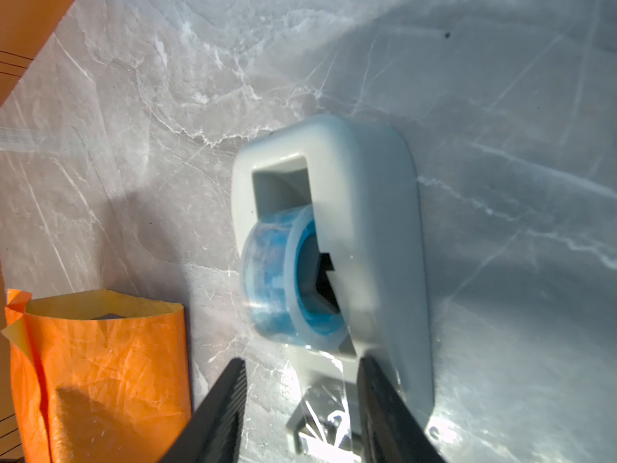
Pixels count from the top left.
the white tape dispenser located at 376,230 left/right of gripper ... right
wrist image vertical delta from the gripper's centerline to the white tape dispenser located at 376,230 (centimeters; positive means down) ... -5
